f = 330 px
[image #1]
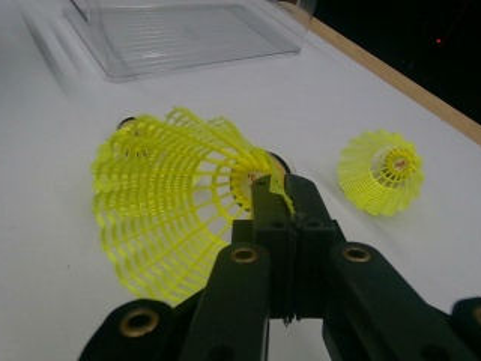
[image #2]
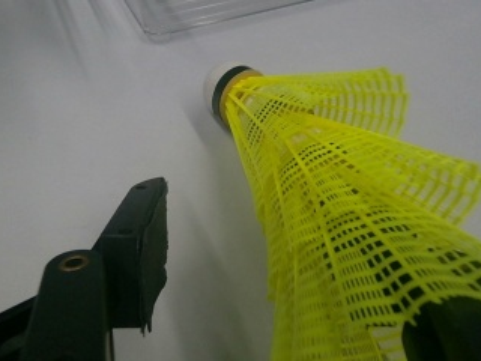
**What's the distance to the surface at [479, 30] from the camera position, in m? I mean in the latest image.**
0.231 m from the camera.

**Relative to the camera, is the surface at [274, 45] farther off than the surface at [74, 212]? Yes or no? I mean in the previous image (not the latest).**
Yes.

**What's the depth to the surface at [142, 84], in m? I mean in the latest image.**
Maybe 0.168 m.

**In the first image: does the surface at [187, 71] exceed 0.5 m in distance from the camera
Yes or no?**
No.

